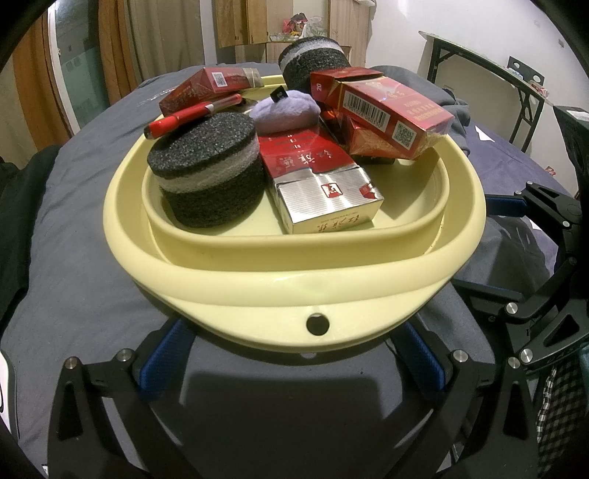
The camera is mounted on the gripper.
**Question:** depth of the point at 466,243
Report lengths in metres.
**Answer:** Approximately 0.083 metres

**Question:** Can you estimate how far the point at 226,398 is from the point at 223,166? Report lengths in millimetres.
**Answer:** Approximately 114 millimetres

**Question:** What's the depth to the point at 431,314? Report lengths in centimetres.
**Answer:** Approximately 9.6 centimetres

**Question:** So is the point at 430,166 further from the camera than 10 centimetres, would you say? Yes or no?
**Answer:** Yes

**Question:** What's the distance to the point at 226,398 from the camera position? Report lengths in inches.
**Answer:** Approximately 3.4 inches

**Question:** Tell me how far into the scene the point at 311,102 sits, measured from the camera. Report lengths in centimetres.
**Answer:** Approximately 14.3 centimetres

